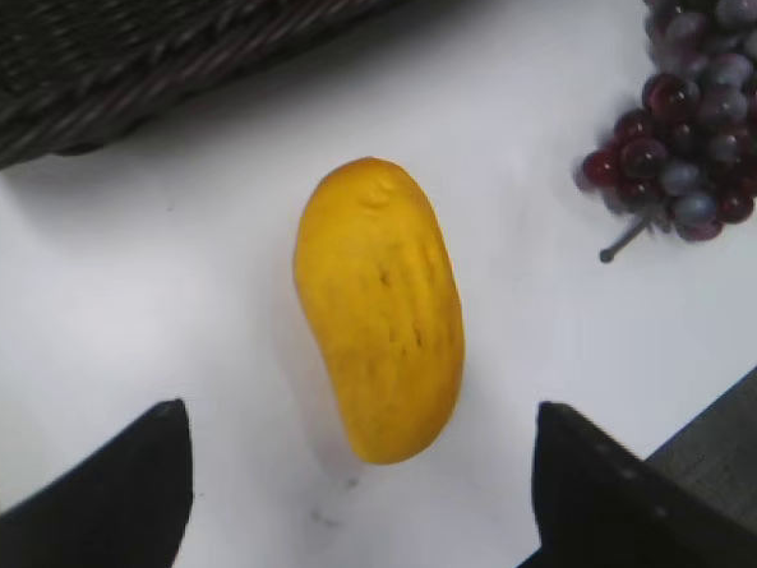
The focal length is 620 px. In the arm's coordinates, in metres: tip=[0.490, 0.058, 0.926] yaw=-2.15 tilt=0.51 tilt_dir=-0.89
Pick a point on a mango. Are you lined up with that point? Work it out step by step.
Mango: at (378, 292)
Where the gripper would land: (295, 398)
Gap right in the image: about 0.025 m
Gap up in the image: about 0.042 m
Image right, in the arm's axes = (cos(yaw), sin(yaw)) = (cos(-2.15), sin(-2.15)) = (-0.547, -0.837)
Image up, in the arm's axes = (-sin(yaw), cos(yaw)) = (0.837, -0.547)
Move = gap right * image right + gap up * image up = 0.025 * (-0.547, -0.837) + 0.042 * (0.837, -0.547) = (0.021, -0.044) m
New position = tip + move = (0.490, 0.058) + (0.021, -0.044) = (0.511, 0.014) m
Length of the move = sqrt(0.021^2 + (-0.044)^2) = 0.049 m
Lined up (within 0.02 m)? 0.049 >= 0.02, so no
